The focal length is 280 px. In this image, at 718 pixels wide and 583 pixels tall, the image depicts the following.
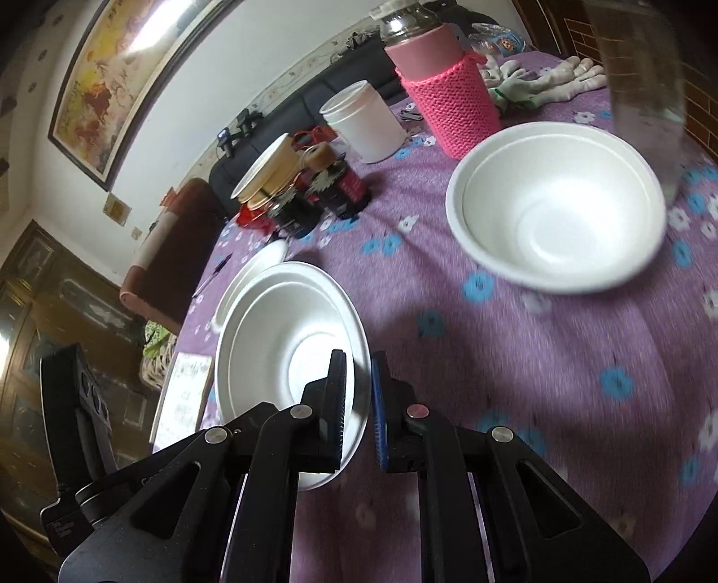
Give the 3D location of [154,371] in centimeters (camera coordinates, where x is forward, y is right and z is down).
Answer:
(176.7, -165.7, 63.8)

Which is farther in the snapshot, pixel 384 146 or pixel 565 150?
pixel 384 146

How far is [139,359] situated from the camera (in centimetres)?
237.7

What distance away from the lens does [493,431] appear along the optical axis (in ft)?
0.222

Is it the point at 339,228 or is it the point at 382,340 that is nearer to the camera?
the point at 382,340

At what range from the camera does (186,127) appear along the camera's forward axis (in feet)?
4.167

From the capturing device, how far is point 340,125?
0.318 m

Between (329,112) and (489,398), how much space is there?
36.2 cm

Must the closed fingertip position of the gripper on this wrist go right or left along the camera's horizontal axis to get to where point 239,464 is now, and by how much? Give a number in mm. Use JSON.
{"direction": "left", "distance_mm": 35}

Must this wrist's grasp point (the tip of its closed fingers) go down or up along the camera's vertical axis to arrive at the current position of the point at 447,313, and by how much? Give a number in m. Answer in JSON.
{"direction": "up", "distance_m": 0.023}

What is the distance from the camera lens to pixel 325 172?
320mm

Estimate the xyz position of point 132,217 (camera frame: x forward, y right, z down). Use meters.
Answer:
(1.783, -1.969, -0.675)

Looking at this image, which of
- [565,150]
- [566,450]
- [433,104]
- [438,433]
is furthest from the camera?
[433,104]

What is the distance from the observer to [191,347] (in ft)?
1.449

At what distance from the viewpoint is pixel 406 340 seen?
19.7 centimetres

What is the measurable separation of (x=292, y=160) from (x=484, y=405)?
0.426 m

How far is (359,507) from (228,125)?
181.0 cm

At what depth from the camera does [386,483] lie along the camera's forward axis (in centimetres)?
14.8

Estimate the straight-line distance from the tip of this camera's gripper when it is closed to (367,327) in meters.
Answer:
0.097

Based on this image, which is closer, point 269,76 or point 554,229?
point 554,229

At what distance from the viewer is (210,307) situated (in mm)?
475

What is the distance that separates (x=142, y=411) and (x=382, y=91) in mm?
3480

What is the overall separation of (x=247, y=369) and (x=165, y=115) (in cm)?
191.1

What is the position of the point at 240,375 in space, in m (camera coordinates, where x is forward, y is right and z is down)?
(0.179, -0.082, 0.058)

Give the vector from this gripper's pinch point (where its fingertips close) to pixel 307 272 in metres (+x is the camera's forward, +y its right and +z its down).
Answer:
(0.023, -0.028, -0.048)

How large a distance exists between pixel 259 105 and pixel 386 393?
1700mm

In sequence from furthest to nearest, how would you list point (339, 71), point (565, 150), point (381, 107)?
1. point (339, 71)
2. point (381, 107)
3. point (565, 150)
